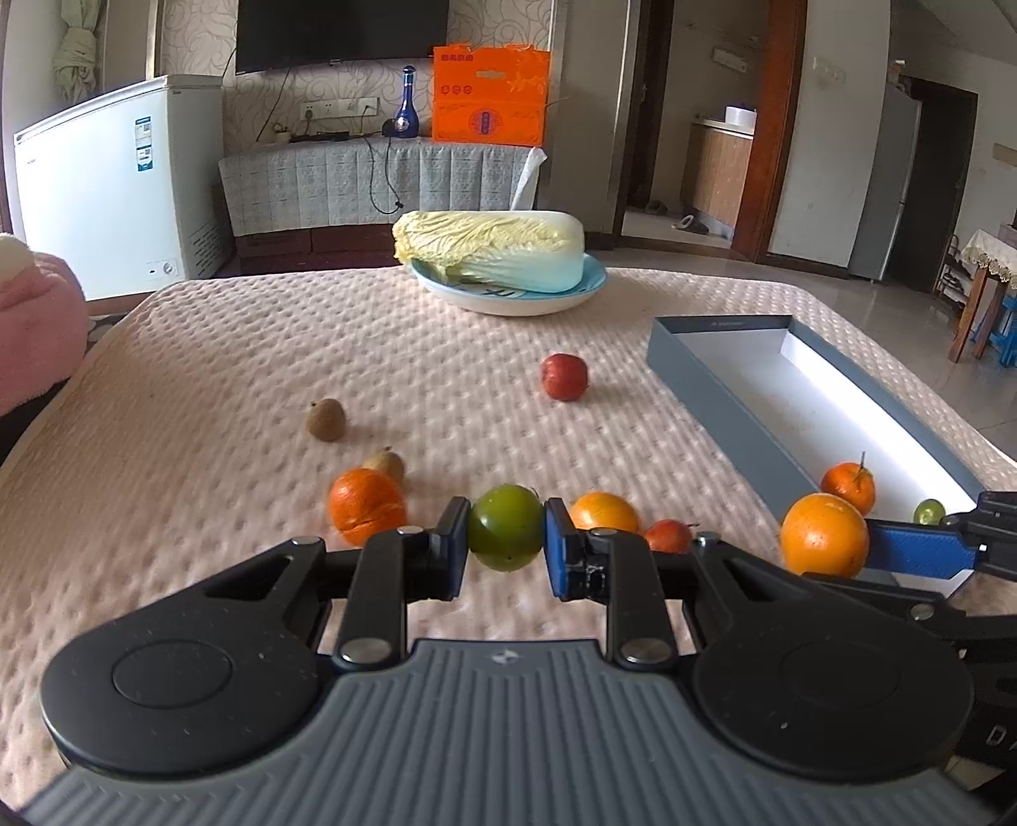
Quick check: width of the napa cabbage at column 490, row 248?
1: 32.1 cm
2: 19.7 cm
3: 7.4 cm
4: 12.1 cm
3: 7.4 cm
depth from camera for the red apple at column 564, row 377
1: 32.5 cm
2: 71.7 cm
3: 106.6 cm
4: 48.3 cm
1: 32.5 cm
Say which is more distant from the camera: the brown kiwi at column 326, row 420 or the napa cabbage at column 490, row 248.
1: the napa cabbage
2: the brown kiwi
1: the napa cabbage
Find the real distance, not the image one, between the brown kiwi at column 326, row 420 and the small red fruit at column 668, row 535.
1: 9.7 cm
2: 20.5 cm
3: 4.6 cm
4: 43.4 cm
2: 20.5 cm
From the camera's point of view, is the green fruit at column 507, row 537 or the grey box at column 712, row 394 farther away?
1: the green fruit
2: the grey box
2: the grey box
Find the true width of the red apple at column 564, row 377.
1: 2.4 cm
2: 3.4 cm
2: 3.4 cm
